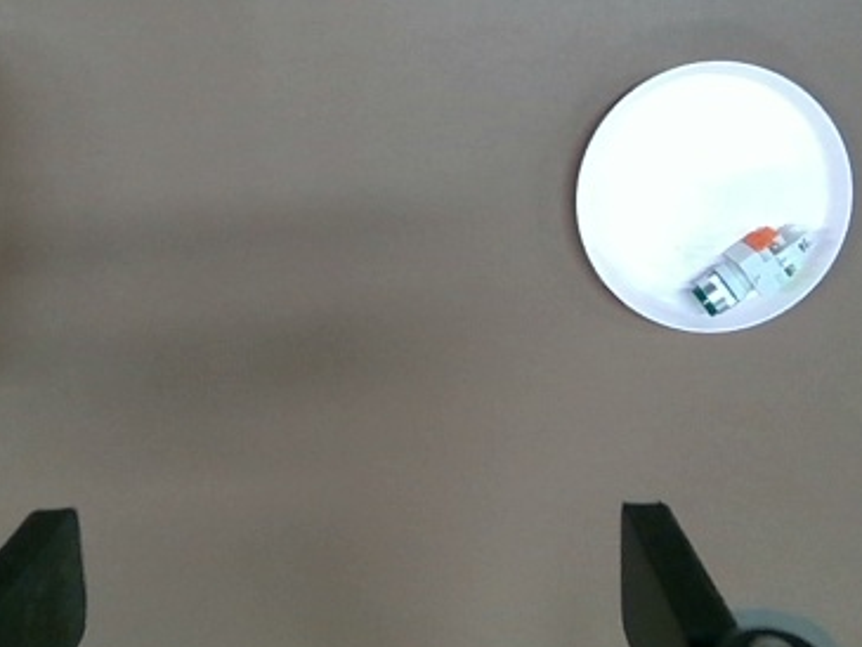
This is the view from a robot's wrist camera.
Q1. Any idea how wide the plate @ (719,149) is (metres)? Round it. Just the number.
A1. 0.18

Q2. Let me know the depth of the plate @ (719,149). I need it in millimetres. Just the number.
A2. 620

